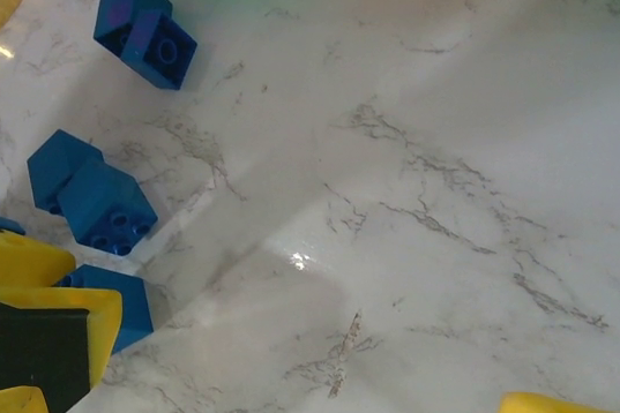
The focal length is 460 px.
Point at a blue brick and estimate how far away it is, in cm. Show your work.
Pixel: (65, 154)
Edges: (33, 199), (80, 141)
Span in the image = √((80 - 33)² + (199 - 141)²) = 75 px
True span ≈ 4.5 cm
Distance = focal length × true span / span in the image = 460 × 4.5 / 75 = 27.6 cm
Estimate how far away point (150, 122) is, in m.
0.275
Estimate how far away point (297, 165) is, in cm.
21.2
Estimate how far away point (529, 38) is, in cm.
17.3
